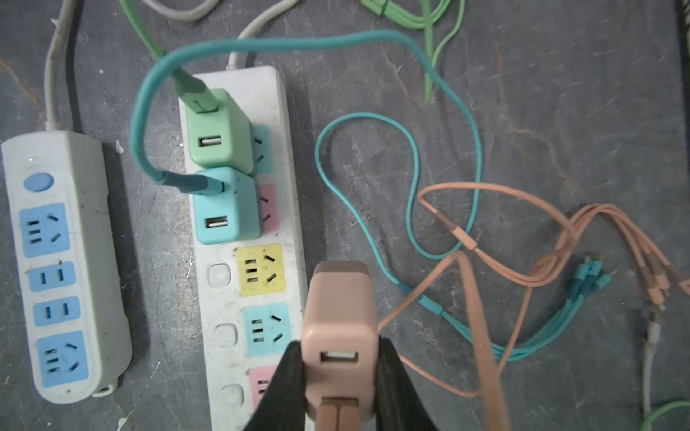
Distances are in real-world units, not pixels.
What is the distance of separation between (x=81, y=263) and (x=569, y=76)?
433mm

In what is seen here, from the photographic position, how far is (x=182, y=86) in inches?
4.41

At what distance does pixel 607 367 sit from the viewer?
0.703 feet

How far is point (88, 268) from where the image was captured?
180mm

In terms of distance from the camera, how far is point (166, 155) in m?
0.211

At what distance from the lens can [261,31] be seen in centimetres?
21.6

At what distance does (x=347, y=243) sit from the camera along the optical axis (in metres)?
0.212

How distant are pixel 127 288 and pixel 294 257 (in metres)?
0.154

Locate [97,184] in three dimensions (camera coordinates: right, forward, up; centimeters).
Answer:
(-19.7, 19.8, 2.3)

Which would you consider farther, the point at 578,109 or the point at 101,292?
the point at 578,109

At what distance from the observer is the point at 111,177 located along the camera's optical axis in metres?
0.209

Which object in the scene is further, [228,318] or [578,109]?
[578,109]

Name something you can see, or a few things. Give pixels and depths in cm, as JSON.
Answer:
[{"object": "pink plug", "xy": [340, 310], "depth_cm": 8.2}, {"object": "teal charger", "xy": [225, 207], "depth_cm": 13.5}, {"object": "short white strip", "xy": [63, 261], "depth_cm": 17.9}, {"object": "green charger", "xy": [218, 130], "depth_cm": 13.5}, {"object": "long white power strip", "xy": [220, 310], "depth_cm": 17.9}]

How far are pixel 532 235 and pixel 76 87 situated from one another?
42.2 centimetres

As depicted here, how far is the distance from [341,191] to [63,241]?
21.4 centimetres

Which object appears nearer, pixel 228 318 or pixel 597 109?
pixel 228 318

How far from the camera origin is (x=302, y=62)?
0.216 metres

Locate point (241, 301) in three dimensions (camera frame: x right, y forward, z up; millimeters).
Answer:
(-71, 179, -61)
